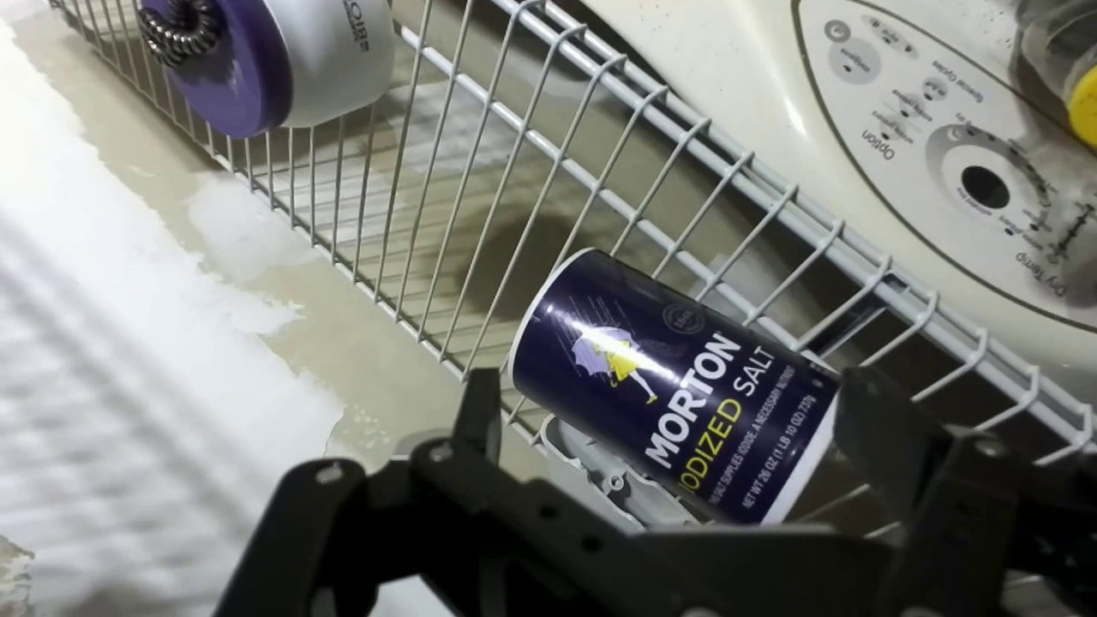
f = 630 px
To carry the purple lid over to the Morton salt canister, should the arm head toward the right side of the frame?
Yes

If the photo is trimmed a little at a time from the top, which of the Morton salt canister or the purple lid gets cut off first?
The purple lid

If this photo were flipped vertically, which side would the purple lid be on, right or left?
Left

